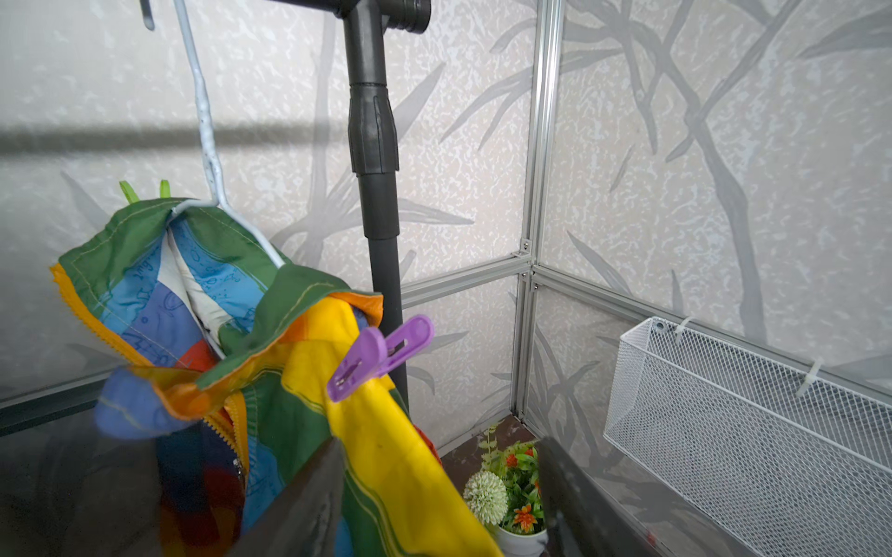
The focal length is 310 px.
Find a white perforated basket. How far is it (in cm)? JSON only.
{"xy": [778, 461], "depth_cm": 38.2}
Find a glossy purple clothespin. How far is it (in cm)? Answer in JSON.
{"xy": [416, 331], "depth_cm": 10.8}
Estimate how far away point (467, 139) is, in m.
0.538
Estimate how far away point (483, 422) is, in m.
0.785
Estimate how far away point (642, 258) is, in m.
0.510
